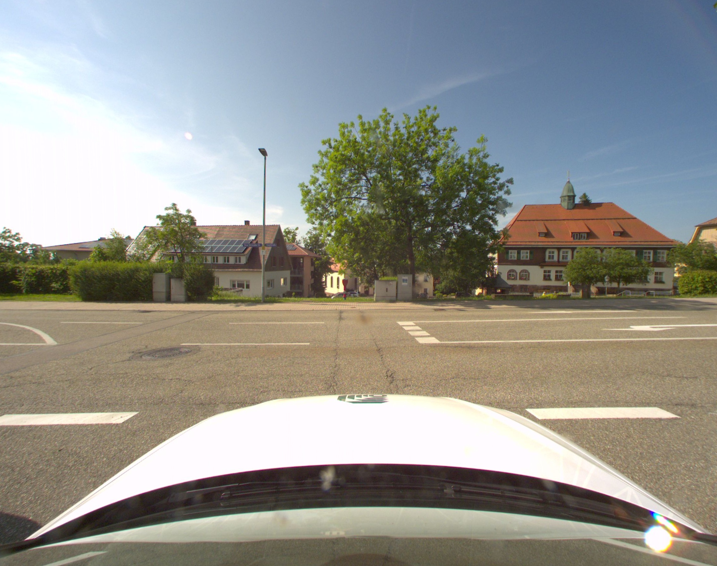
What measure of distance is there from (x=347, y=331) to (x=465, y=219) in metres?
10.7

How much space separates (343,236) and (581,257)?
45382mm

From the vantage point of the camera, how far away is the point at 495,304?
48.5ft

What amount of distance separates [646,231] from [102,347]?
72.7 m

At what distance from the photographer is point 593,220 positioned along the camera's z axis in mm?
56189

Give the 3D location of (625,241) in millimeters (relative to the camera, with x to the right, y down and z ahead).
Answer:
(45605, -6984, 51926)

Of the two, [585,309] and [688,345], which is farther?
[585,309]

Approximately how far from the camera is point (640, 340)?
23.6 feet

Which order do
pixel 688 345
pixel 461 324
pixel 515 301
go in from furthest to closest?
pixel 515 301 → pixel 461 324 → pixel 688 345

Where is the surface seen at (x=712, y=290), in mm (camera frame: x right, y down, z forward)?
(26499, 525, 22869)

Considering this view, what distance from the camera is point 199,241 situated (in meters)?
17.9

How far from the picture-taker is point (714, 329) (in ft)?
28.1

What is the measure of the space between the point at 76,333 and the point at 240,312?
5185mm

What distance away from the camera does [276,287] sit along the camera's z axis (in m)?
43.6

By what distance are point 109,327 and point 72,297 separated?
45.1ft

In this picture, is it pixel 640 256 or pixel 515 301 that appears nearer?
pixel 515 301

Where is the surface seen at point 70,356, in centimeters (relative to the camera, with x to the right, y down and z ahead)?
(-573, 144, 605)

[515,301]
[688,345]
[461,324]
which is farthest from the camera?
[515,301]

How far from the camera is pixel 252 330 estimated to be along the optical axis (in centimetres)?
866

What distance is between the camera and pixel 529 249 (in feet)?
183

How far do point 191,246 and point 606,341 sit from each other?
18064 millimetres

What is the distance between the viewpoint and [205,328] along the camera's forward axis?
29.6ft
